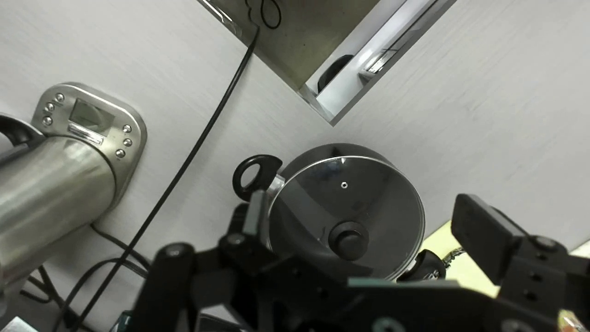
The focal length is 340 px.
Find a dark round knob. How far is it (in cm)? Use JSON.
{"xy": [349, 235], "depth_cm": 48.7}
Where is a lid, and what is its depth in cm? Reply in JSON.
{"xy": [347, 211], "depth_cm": 52.4}
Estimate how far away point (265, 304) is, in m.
0.098
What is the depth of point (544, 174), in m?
0.636
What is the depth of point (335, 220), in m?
0.533
